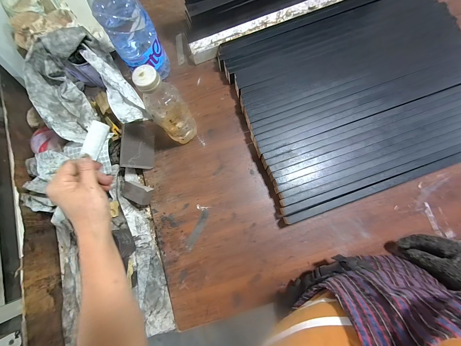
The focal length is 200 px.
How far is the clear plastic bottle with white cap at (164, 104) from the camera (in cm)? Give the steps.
Endpoints: (139, 66), (189, 142)
Actual size ~ 18.5 cm
Size in the image = sqrt((189 - 139)**2 + (142 - 66)**2) = 91 px
Depth = focal length * actual size / size in the image = 200 * 18.5 / 91 = 40.7 cm
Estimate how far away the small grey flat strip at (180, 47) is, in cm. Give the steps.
Endpoints: (178, 33), (182, 64)
Actual size ~ 8.9 cm
Size in the image = sqrt((182 - 178)**2 + (64 - 33)**2) = 31 px
Depth = focal length * actual size / size in the image = 200 * 8.9 / 31 = 57.4 cm
